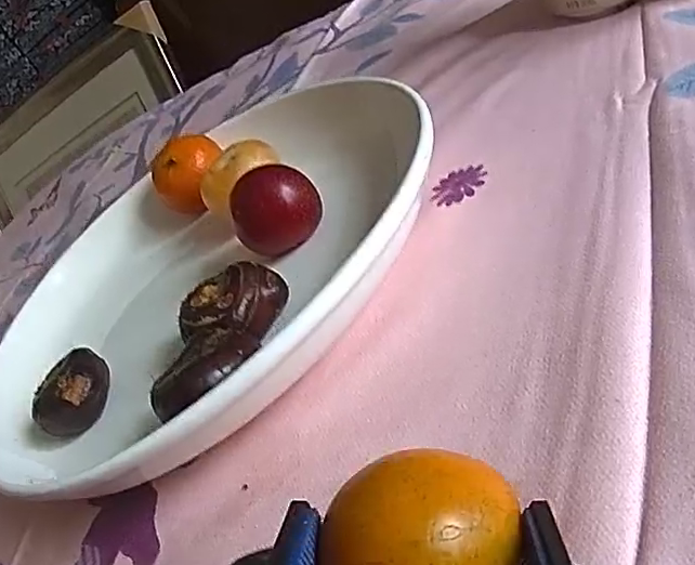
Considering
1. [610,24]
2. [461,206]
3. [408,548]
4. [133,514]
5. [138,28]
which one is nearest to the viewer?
[408,548]

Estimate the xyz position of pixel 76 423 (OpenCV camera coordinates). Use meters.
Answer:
(-0.118, 0.058, 0.266)

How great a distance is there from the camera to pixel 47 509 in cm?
26.5

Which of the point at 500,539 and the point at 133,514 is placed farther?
the point at 133,514

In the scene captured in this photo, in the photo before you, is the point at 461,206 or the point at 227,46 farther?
the point at 227,46

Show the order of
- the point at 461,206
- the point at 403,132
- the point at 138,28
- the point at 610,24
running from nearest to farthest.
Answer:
the point at 461,206, the point at 403,132, the point at 610,24, the point at 138,28

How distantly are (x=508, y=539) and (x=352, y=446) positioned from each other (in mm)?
97

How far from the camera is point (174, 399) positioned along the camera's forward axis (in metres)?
0.206

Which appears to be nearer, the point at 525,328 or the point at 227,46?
the point at 525,328

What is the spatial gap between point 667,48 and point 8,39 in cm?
155.7

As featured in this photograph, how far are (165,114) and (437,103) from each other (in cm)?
39.3

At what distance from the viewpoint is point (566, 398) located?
0.166 metres

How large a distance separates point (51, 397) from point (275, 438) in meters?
0.115

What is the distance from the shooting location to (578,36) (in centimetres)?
32.6

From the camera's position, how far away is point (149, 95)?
49.97 inches

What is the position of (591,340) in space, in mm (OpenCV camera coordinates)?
(67, 15, 175)

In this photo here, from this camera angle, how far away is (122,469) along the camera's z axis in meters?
0.190

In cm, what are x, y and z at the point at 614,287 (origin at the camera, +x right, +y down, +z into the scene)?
(7.7, 0.0, 18.4)

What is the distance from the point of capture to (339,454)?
19.8 centimetres

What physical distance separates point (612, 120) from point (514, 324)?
108 millimetres

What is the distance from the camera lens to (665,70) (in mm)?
253

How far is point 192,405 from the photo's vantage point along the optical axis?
0.615 ft

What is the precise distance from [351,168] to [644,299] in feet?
0.567
